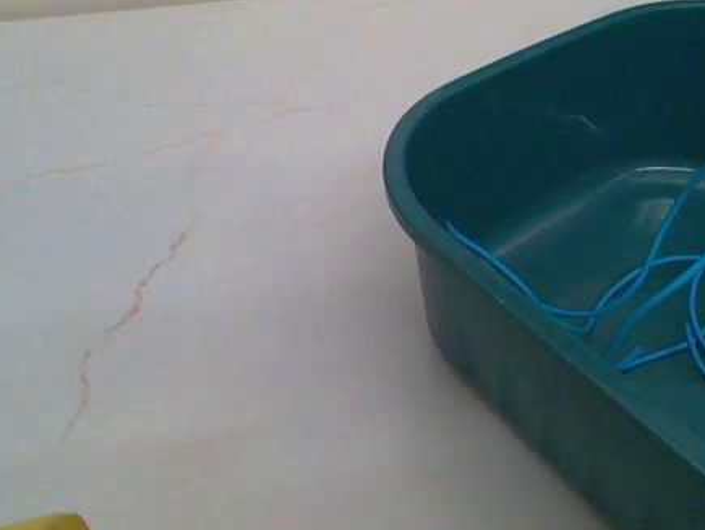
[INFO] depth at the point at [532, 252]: 21.8 cm
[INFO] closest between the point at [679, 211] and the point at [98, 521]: the point at [98, 521]
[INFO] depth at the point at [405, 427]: 17.8 cm
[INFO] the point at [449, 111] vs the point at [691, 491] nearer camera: the point at [691, 491]
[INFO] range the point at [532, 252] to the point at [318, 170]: 10.0 cm
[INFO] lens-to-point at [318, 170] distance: 27.3 cm
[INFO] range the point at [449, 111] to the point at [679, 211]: 10.5 cm
